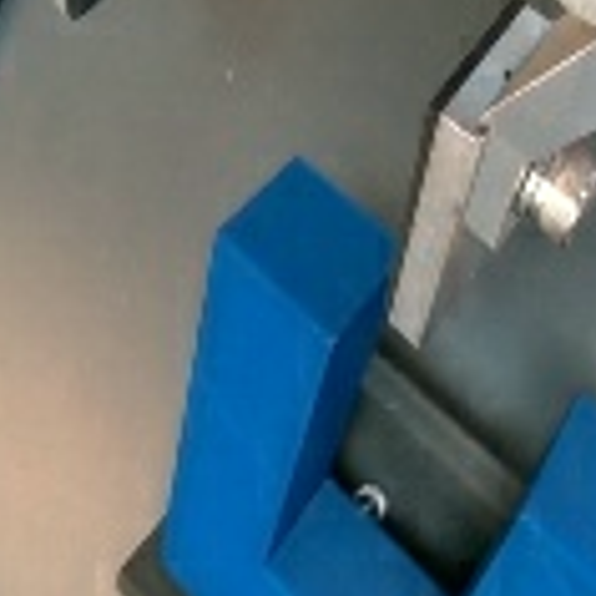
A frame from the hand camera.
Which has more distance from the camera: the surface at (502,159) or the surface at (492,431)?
the surface at (492,431)
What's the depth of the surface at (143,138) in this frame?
about 27.1 cm
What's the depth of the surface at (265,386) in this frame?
about 16.9 cm
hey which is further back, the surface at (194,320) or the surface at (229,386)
the surface at (194,320)
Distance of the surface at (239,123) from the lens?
about 26.1 cm
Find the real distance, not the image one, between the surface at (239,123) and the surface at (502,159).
about 15.4 cm
